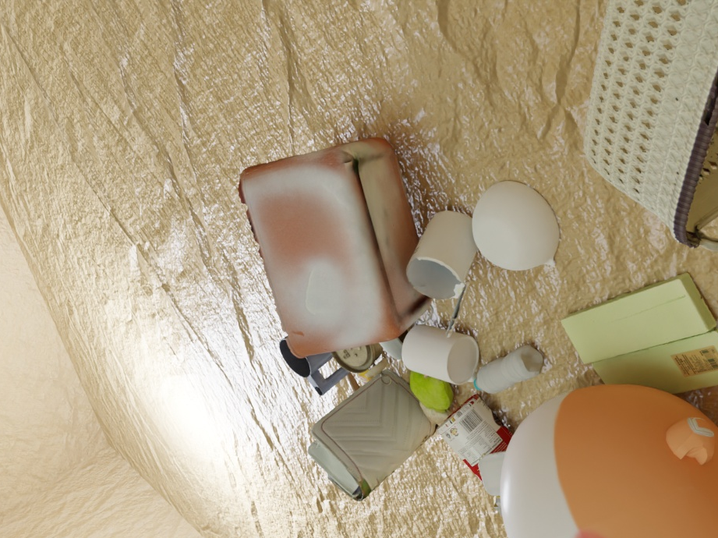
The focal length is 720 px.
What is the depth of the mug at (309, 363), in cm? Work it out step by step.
Opposite edges: (282, 339), (333, 386)
Actual span: about 12.5 cm
Apparent span = sqrt((333 - 282)^2 + (386 - 339)^2) = 69 px
Distance from the camera = focal length * actual span / apparent span = 720 * 12.5 / 69 = 130.4 cm
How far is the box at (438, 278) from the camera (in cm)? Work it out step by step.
Opposite edges: (446, 210), (450, 330)
Actual span: about 15.1 cm
Apparent span = sqrt((450 - 446)^2 + (330 - 210)^2) = 120 px
Distance from the camera = focal length * actual span / apparent span = 720 * 15.1 / 120 = 90.6 cm
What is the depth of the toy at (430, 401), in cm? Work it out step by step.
Opposite edges: (410, 371), (439, 426)
Actual span: about 10.1 cm
Apparent span = sqrt((439 - 410)^2 + (426 - 371)^2) = 62 px
Distance from the camera = focal length * actual span / apparent span = 720 * 10.1 / 62 = 117.3 cm
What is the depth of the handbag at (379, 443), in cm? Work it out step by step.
Opposite edges: (326, 473), (413, 395)
Actual span: about 19.9 cm
Apparent span = sqrt((413 - 326)^2 + (473 - 395)^2) = 117 px
Distance from the camera = focal length * actual span / apparent span = 720 * 19.9 / 117 = 122.5 cm
